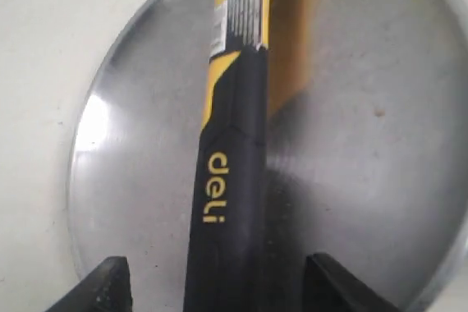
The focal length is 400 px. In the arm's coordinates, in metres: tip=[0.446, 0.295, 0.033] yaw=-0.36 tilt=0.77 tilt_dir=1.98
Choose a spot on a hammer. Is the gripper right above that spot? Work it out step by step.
Hammer: pixel (227, 238)
Where the gripper would land: (218, 286)
Error right in the picture ≈ 0.009 m
Error up in the picture ≈ 0.014 m
Picture right, in the arm's axes = (cos(yaw), sin(yaw)) = (cos(-0.36), sin(-0.36)) = (0.936, -0.352)
Picture up, in the arm's axes = (-sin(yaw), cos(yaw)) = (0.352, 0.936)
Move = error right * picture right + error up * picture up = 0.009 * (0.936, -0.352) + 0.014 * (0.352, 0.936) = (0.013, 0.010) m
Target = tip + move = (0.446, 0.295) + (0.013, 0.010) = (0.459, 0.305) m
Distance to move = sqrt(0.013^2 + 0.010^2) = 0.016 m
Lined up (within 0.02 m)? 0.016 < 0.02, so yes
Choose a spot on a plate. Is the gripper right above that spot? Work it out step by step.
Plate: pixel (345, 156)
Where the gripper would land: (218, 286)
Error right in the picture ≈ 0.022 m
Error up in the picture ≈ 0.050 m
Picture right, in the arm's axes = (cos(yaw), sin(yaw)) = (cos(-0.36), sin(-0.36)) = (0.936, -0.352)
Picture up, in the arm's axes = (-sin(yaw), cos(yaw)) = (0.352, 0.936)
Move = error right * picture right + error up * picture up = 0.022 * (0.936, -0.352) + 0.050 * (0.352, 0.936) = (0.038, 0.039) m
Target = tip + move = (0.446, 0.295) + (0.038, 0.039) = (0.484, 0.334) m
Distance to move = sqrt(0.038^2 + 0.039^2) = 0.054 m
Lined up (within 0.02 m)? 0.054 >= 0.02, so no
